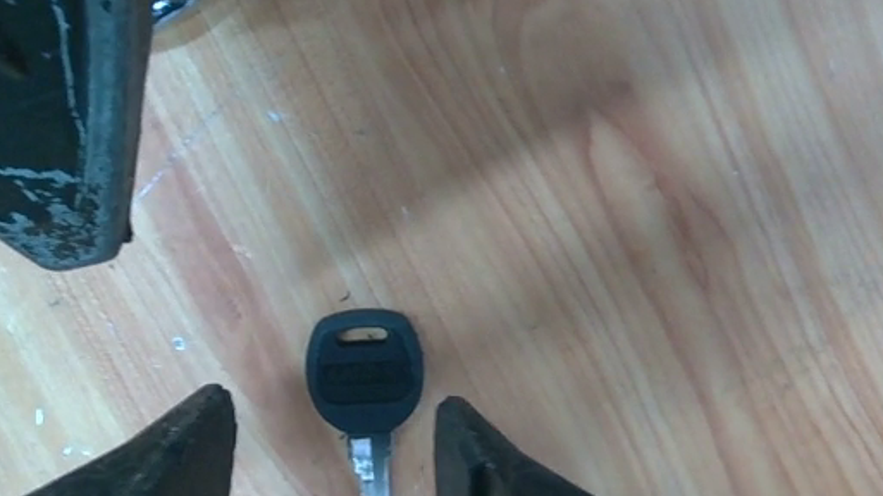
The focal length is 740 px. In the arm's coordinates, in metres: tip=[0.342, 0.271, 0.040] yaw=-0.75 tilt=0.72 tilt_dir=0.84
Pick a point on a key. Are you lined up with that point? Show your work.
Key: at (365, 378)
Going straight down, the gripper lands at: (337, 381)
Error right in the image ≈ 0.006 m
Error up in the image ≈ 0.000 m
Image right, in the arm's axes = (cos(yaw), sin(yaw)) = (cos(-0.75), sin(-0.75)) = (0.732, -0.682)
Image up, in the arm's axes = (-sin(yaw), cos(yaw)) = (0.682, 0.732)
Move = error right · image right + error up · image up = 0.006 · (0.732, -0.682) + 0.000 · (0.682, 0.732) = (0.004, -0.004) m
Target = tip + move = (0.342, 0.271) + (0.004, -0.004) = (0.346, 0.267) m
Distance to move = √(0.004² + (-0.004)²) = 0.006 m
Lined up (within 0.02 m)? 0.006 < 0.02, so yes
